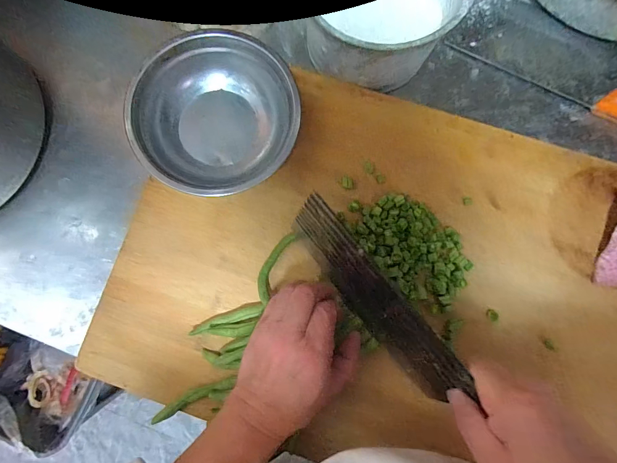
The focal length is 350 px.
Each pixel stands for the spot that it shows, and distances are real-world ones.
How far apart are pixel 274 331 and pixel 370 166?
0.627 ft

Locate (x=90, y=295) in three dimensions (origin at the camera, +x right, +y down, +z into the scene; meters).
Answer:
(-0.232, 0.068, 0.352)

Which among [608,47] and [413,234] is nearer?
[413,234]

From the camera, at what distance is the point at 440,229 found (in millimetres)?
360

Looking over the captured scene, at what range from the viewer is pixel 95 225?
360 millimetres

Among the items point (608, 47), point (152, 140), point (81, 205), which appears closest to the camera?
point (152, 140)

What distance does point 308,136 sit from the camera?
368 millimetres

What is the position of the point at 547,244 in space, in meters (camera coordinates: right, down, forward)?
(0.231, 0.013, 0.369)

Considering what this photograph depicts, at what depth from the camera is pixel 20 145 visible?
340mm

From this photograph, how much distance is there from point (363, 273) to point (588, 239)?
22.7cm

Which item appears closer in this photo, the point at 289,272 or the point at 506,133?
the point at 289,272

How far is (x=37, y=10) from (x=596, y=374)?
0.655 m

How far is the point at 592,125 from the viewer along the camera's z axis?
411 millimetres

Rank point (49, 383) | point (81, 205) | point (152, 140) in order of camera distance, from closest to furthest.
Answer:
point (152, 140), point (81, 205), point (49, 383)

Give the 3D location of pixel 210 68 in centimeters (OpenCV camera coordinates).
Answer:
(-9.9, -16.3, 34.3)

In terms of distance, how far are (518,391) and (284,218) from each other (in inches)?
8.95

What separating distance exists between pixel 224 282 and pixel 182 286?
40 mm

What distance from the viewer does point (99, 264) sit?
1.176 ft

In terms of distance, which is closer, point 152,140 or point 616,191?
point 152,140

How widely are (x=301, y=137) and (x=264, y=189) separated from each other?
6.8cm

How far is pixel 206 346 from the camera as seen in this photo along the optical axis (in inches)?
13.07

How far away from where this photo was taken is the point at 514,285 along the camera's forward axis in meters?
0.359

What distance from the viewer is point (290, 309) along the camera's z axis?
283mm
